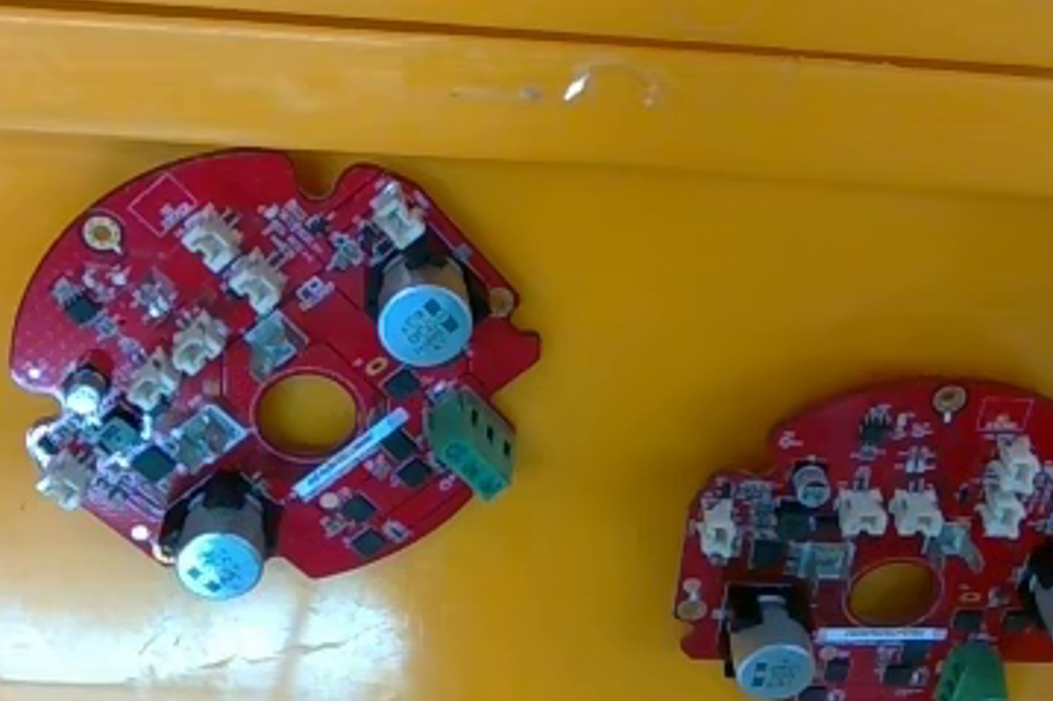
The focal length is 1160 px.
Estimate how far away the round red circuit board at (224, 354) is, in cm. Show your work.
True size ≈ 8.6 cm
Endpoints: (14, 326), (494, 391)
Size in the image = √((494 - 14)² + (391 - 326)²) = 484 px
Depth = focal length × true size / size in the image = 1160 × 8.6 / 484 = 20.6 cm
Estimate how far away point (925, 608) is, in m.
0.245
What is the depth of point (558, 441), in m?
0.230
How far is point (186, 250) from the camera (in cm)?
19.8
